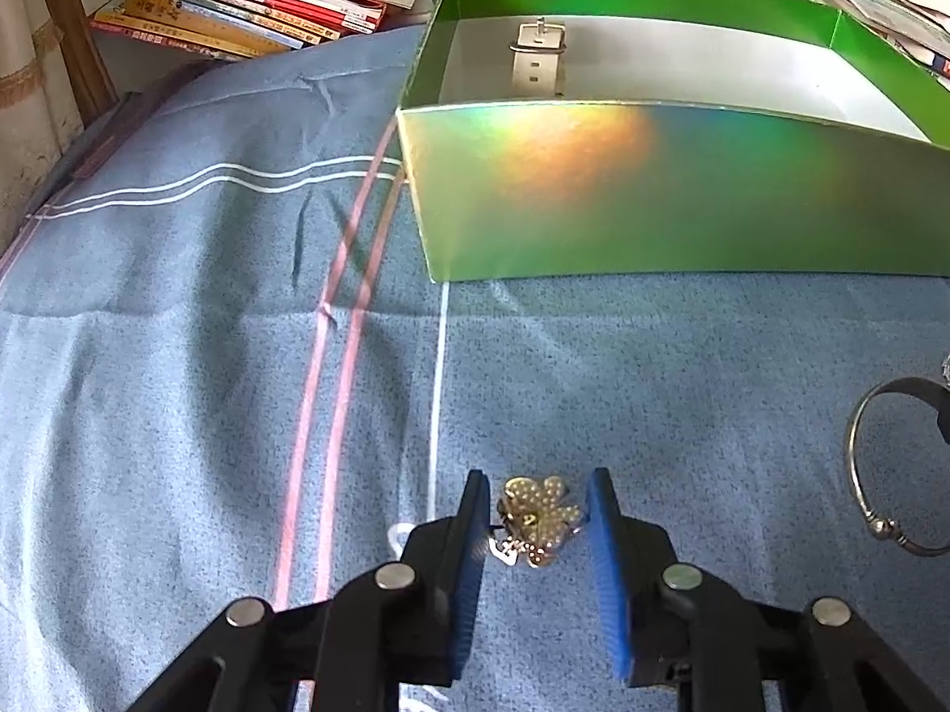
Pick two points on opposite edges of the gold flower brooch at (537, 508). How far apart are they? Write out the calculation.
Actual span ≈ 2.5 cm
Edge pixels: (532, 567), (541, 477)
Span in the image = √((541 - 532)² + (567 - 477)²) = 90 px
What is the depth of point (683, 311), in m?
0.18
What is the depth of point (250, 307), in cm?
17.8
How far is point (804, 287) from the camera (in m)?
0.18
